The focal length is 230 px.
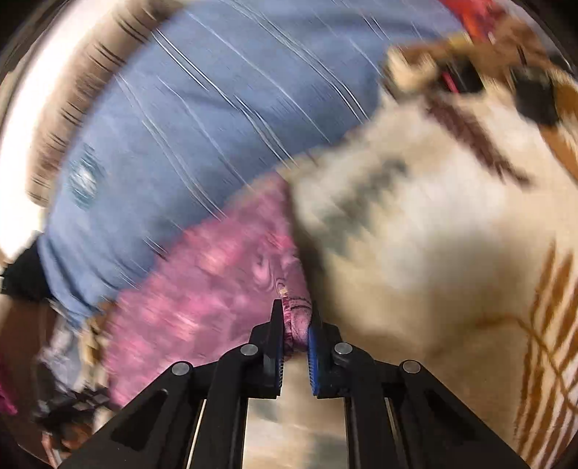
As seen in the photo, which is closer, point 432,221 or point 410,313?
point 410,313

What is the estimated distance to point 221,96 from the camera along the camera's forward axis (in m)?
0.300

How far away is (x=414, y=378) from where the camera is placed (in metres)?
0.057

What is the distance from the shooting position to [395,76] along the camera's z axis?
247 mm

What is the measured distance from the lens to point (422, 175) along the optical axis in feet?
0.524

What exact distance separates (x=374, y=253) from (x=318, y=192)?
125 mm

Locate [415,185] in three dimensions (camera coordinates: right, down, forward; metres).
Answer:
(0.101, -0.041, 0.157)

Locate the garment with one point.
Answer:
(214, 288)

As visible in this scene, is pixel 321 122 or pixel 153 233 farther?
pixel 153 233

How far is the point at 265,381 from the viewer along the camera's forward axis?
6.8cm

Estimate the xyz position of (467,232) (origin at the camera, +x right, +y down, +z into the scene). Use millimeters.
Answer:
(106, -3, 104)

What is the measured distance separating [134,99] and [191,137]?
0.176m

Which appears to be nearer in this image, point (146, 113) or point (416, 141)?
point (416, 141)

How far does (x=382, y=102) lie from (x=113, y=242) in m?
0.611

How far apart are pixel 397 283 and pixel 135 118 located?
47.9 centimetres

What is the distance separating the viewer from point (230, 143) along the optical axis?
0.328m

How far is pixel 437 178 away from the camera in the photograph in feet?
0.484
